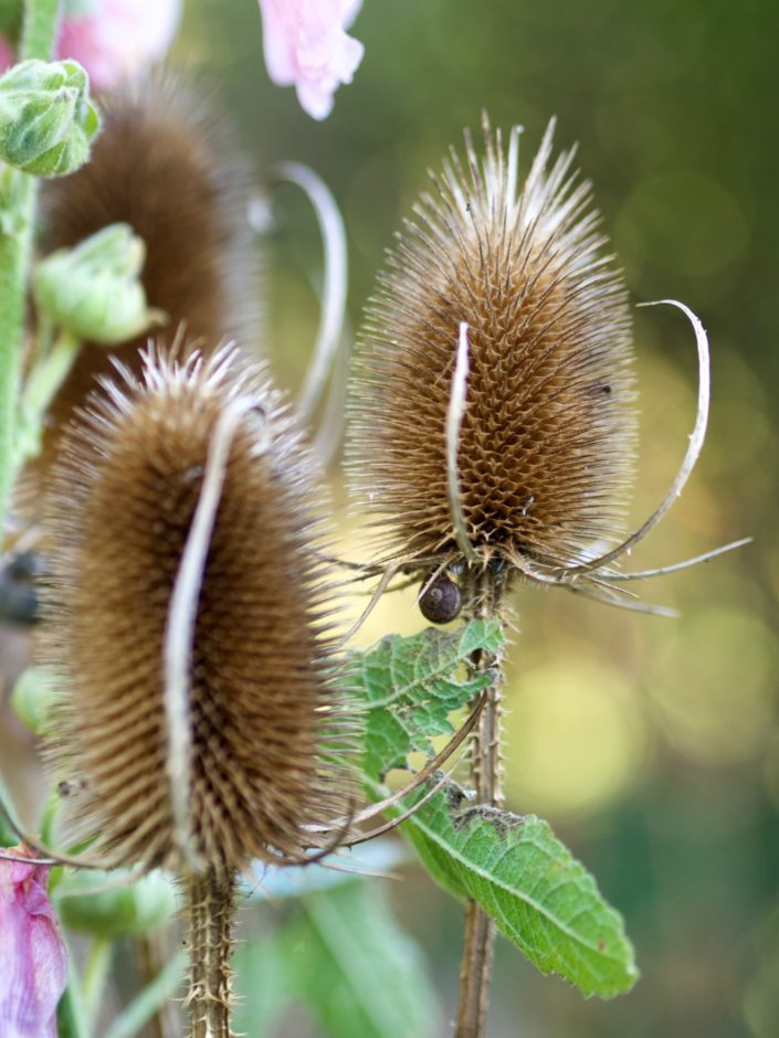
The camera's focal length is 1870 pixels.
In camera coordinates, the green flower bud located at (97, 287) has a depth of 233 mm.
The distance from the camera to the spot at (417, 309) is 205 mm.
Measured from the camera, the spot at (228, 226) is 278 mm away.
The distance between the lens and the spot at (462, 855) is 192 mm.
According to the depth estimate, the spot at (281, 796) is 175 mm from the camera.
